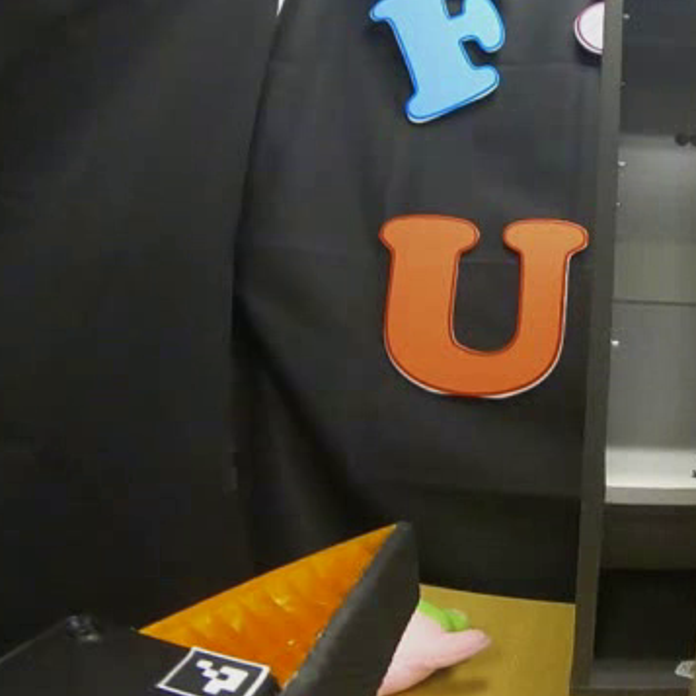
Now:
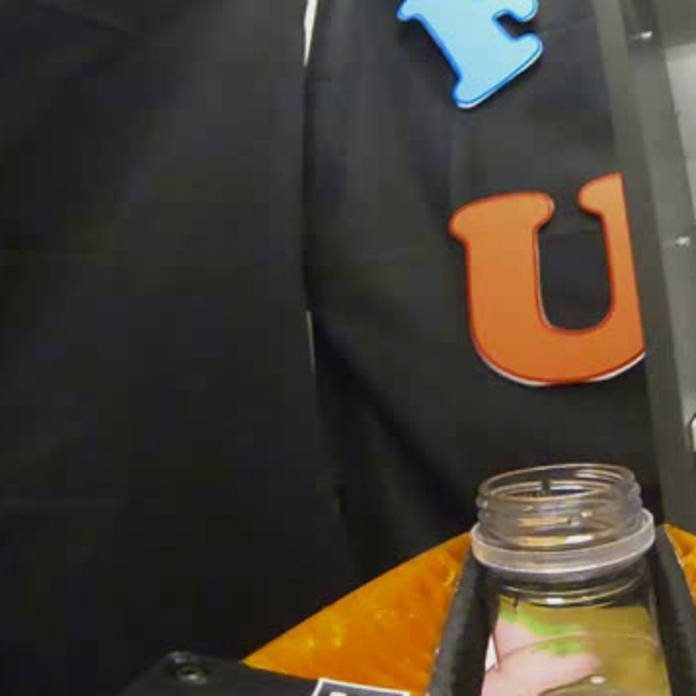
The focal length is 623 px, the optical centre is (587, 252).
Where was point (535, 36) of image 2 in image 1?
[494, 68]
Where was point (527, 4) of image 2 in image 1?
[495, 36]
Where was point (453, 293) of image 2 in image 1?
[372, 294]
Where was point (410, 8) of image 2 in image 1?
[382, 10]
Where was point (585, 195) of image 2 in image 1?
[511, 233]
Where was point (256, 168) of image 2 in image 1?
[207, 141]
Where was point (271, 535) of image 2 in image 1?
[169, 495]
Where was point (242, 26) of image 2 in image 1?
out of view
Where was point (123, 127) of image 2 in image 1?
[95, 81]
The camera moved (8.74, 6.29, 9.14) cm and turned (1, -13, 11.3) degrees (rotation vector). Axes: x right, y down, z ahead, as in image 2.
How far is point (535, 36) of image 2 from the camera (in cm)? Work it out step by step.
In image 1: (494, 68)
Lens distortion: too large to triangulate
Estimated depth ≈ 86.1 cm
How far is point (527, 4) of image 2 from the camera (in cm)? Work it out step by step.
In image 1: (495, 36)
Lens distortion: too large to triangulate
Estimated depth ≈ 88.0 cm
